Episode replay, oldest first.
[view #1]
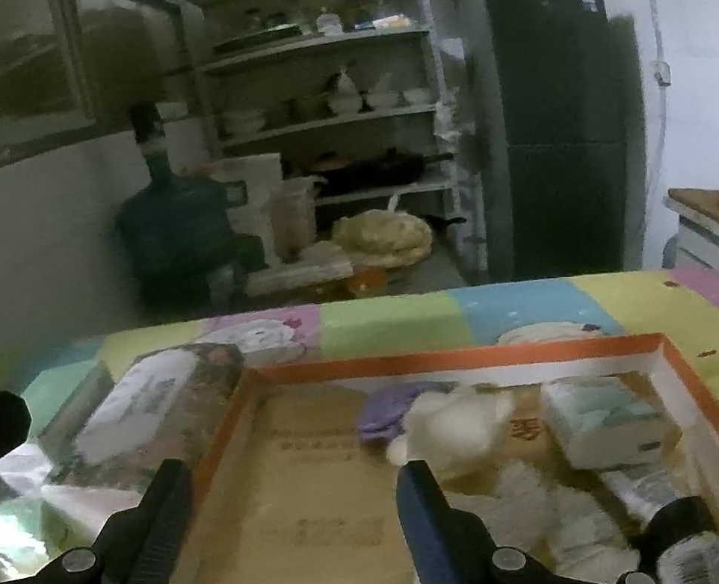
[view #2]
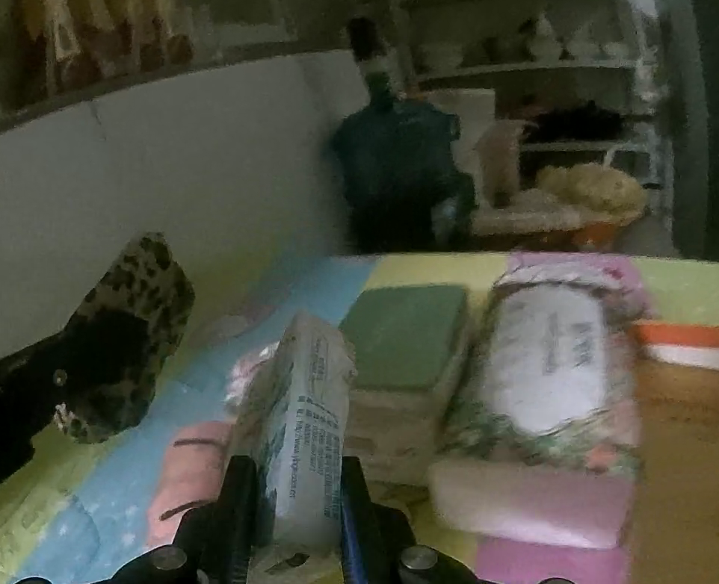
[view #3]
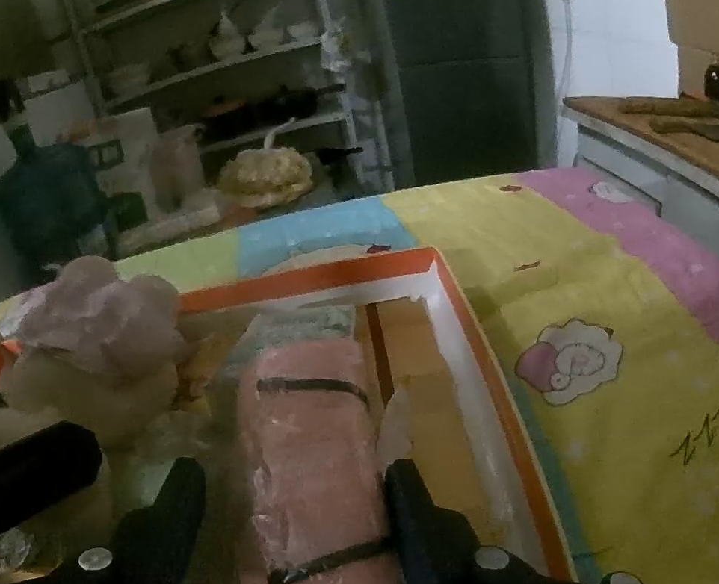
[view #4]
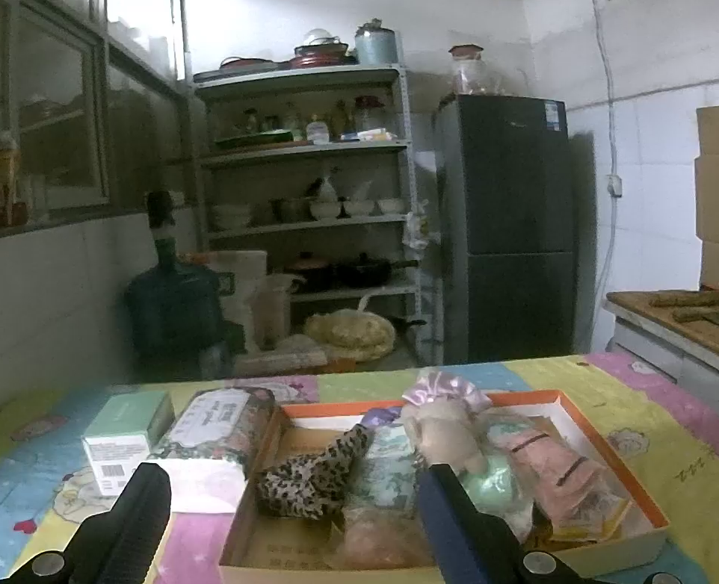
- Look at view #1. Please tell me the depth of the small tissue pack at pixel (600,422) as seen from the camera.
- 19.1 centimetres.
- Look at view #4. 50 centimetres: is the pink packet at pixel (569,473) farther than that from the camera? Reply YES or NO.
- NO.
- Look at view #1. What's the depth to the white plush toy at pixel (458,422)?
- 21.1 centimetres.
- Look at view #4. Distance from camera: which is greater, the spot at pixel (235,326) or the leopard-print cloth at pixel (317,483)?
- The spot at pixel (235,326).
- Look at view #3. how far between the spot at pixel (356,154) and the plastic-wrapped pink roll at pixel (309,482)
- 202.3 centimetres.
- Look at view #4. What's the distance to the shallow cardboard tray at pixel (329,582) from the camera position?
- 22.5 centimetres.
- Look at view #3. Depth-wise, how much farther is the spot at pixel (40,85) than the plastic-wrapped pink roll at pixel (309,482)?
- 104.3 centimetres.
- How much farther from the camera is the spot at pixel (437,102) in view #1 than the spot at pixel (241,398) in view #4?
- 138.7 centimetres.
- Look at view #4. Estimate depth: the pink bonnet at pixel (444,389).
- 33.5 centimetres.
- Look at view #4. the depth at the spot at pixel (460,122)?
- 187.1 centimetres.
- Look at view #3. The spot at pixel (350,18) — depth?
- 180.1 centimetres.
